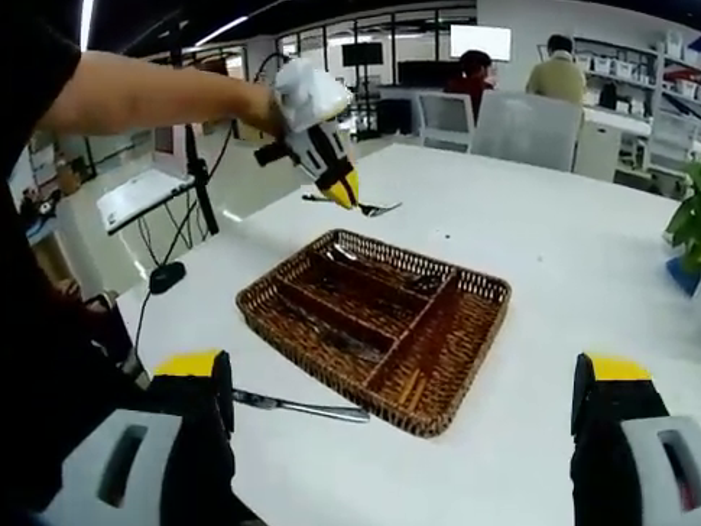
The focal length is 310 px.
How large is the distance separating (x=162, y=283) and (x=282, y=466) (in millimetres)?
459

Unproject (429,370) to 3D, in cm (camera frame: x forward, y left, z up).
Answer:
(36.6, -9.7, -14.1)

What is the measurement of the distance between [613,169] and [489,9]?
12.738ft

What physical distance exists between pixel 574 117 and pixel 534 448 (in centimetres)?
111.3

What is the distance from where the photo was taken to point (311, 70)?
26.5 cm

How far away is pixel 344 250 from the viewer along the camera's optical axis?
1.982ft

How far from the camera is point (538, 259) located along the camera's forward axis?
511 millimetres

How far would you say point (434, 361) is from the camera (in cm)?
37.6

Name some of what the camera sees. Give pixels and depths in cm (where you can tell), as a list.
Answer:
- loose knife (298, 405): 35.7 cm
- fork (373, 208)
- table (539, 246): 54.2 cm
- tray (443, 344): 39.6 cm

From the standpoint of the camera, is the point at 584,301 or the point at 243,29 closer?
the point at 584,301

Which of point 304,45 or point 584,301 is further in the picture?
point 304,45

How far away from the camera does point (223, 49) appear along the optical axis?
5091 millimetres

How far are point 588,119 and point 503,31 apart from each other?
120.0 cm

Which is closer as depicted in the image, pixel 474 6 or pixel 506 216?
pixel 506 216

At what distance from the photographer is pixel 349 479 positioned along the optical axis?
0.273 meters

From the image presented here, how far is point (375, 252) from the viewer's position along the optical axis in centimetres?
56.3

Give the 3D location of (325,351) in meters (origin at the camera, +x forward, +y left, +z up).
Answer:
(0.417, 0.037, -0.125)

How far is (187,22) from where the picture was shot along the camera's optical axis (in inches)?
157.83
